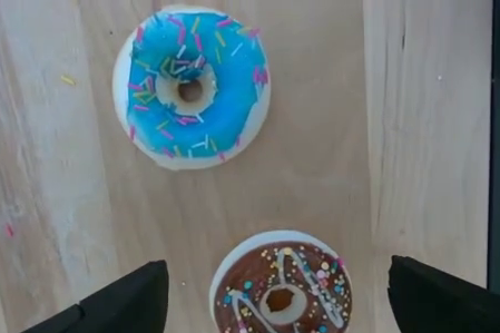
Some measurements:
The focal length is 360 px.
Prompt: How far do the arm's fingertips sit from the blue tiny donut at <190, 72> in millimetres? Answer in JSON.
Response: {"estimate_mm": 64}

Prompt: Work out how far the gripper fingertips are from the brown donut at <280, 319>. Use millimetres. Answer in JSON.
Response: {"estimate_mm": 25}

